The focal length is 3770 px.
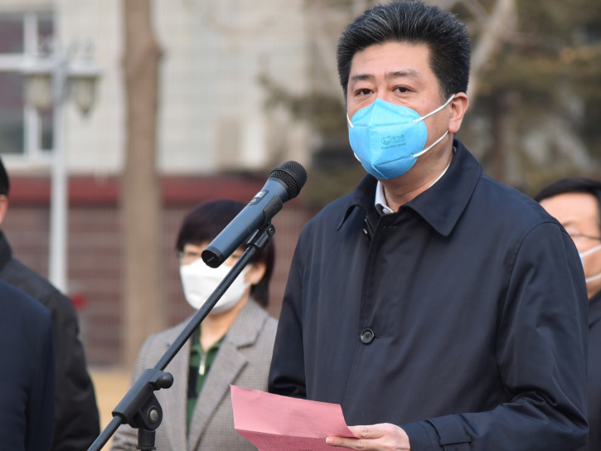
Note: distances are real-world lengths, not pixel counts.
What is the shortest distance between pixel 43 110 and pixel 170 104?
12507 millimetres

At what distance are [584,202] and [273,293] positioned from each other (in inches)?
1750

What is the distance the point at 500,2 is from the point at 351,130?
3663cm

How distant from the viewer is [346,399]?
705 cm

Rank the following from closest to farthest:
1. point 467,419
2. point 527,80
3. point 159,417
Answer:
point 467,419
point 159,417
point 527,80

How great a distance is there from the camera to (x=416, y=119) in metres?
7.20

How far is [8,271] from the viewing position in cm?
1209

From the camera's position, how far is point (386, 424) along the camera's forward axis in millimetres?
6665

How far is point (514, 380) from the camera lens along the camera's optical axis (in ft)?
22.8

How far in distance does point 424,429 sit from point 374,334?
0.48m

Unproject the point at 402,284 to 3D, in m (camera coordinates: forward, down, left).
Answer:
(7.07, 0.11, -0.19)

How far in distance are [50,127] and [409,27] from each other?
175ft

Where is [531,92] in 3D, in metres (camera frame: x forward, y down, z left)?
(51.12, -1.81, -3.14)

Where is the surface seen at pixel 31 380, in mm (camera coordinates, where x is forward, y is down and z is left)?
(9002, 368, 640)

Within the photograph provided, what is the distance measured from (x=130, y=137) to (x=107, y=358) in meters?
14.1

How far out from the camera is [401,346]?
6.98 meters

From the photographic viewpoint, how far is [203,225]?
11.1m

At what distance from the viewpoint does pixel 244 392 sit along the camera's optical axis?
22.4ft

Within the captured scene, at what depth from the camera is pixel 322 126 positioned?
52.9 m

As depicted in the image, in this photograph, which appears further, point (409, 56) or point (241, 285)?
point (241, 285)

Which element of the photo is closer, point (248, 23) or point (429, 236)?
point (429, 236)

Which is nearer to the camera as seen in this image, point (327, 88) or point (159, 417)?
point (159, 417)

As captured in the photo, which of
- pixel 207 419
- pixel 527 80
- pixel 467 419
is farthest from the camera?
pixel 527 80
